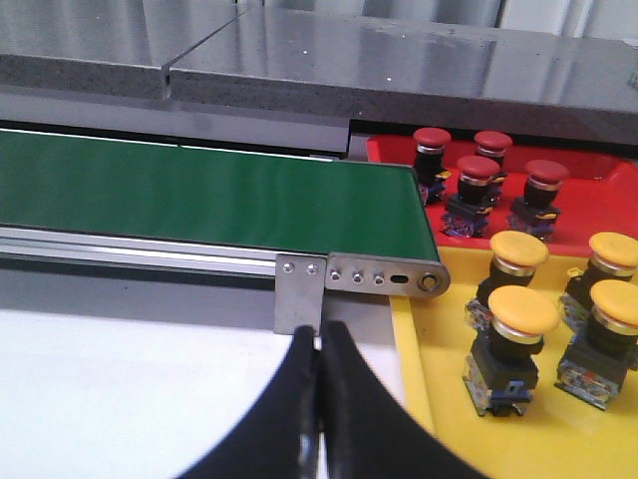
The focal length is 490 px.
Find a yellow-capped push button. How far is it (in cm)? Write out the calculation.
Position in the image: (521, 309)
Edges: (494, 319), (552, 304)
Size in pixels = √((552 − 494)² + (319 − 304)²) = 60 px
True size ≈ 3.4 cm
Distance = focal length × true size / size in pixels = 490 × 3.4 / 60 = 27.8 cm
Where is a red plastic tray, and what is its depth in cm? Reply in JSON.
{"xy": [596, 200], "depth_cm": 57.6}
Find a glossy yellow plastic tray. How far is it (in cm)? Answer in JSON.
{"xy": [563, 438], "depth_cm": 29.2}
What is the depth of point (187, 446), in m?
0.273
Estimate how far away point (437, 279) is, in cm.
32.1
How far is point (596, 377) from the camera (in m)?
0.305
